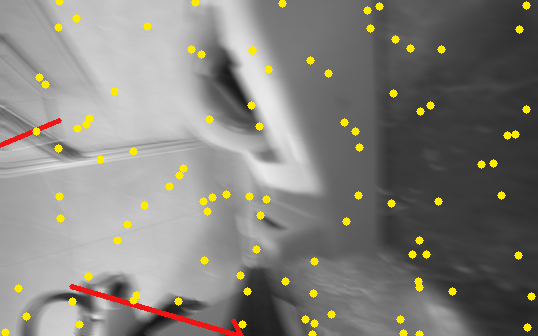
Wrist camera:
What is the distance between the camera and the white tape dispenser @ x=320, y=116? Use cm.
5.7
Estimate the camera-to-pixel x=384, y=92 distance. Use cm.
6.5
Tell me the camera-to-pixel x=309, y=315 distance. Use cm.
14.1
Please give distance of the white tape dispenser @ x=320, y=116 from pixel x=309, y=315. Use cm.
14.6
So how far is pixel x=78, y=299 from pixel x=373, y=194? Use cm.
38.5
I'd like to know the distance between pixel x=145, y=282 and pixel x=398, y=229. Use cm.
83.7
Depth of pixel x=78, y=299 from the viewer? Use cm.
26.2
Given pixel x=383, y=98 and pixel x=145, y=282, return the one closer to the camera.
pixel x=383, y=98
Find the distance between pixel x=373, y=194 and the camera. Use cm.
7.0
